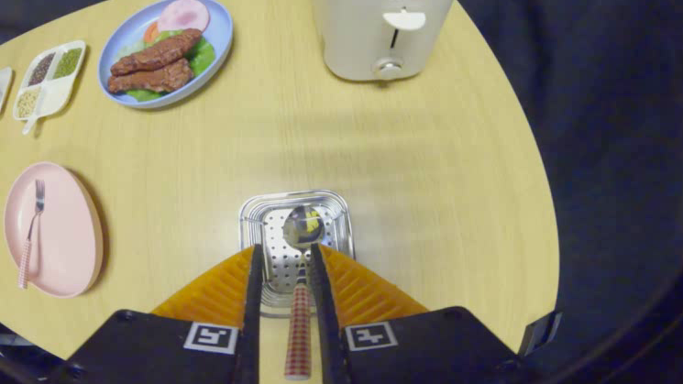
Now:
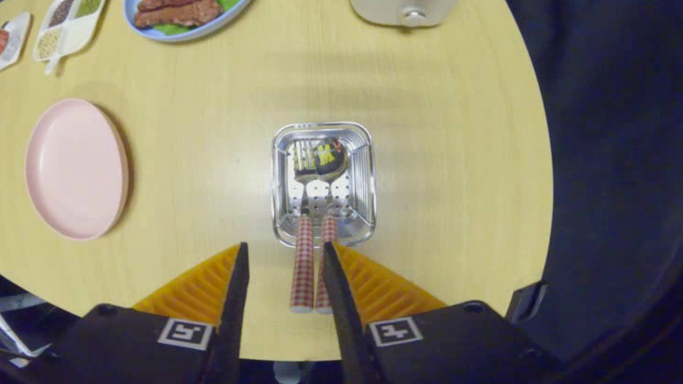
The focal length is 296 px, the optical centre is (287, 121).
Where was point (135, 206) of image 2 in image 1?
[110, 273]
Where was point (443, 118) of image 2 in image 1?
[430, 172]
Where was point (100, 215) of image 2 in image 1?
[76, 277]
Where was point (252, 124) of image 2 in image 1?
[227, 193]
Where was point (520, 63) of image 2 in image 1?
[505, 102]
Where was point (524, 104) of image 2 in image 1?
[515, 143]
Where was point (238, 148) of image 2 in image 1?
[213, 218]
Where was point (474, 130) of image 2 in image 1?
[464, 180]
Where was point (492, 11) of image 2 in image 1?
[471, 52]
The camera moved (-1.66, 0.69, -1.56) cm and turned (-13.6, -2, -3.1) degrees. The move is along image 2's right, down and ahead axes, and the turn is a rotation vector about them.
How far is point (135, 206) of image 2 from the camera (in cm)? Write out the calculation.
Same point in image 1: (110, 273)
Lens distortion: too large to triangulate
Depth ~ 31.7 cm
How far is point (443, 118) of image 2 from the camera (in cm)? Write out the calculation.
Same point in image 1: (430, 172)
Lens distortion: too large to triangulate
Depth ~ 30.9 cm
